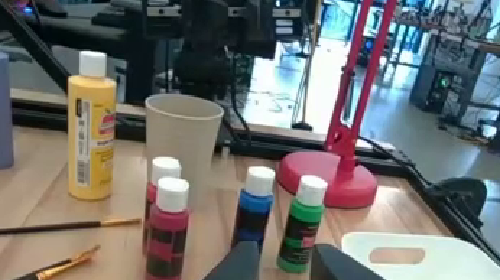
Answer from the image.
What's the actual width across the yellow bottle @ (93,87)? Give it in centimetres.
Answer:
About 4.5 centimetres across.
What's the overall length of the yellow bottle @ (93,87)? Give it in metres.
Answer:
0.163 metres, roughly.
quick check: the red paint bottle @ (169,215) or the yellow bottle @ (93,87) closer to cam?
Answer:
Looks like the red paint bottle.
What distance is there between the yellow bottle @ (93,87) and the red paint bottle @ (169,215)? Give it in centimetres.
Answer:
My estimate is 18.2 centimetres.
